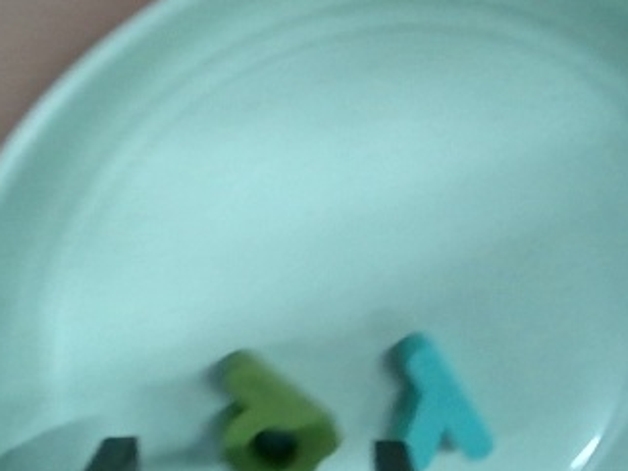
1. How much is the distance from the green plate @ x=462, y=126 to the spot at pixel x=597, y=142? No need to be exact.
3 centimeters.
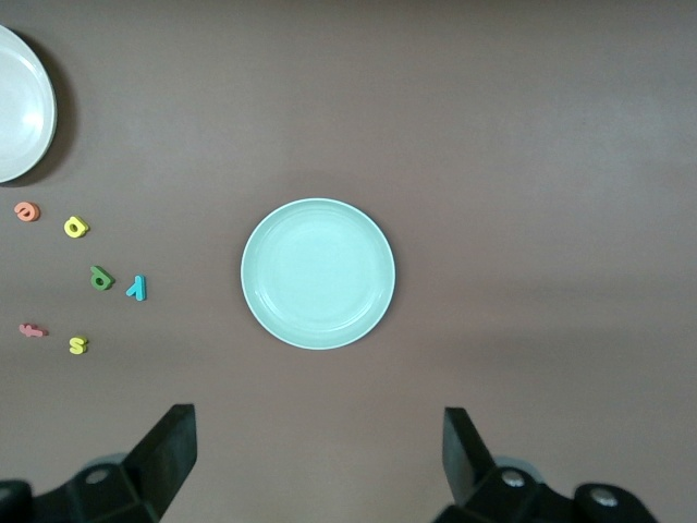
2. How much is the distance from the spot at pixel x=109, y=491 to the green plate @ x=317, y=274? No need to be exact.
46 centimeters.
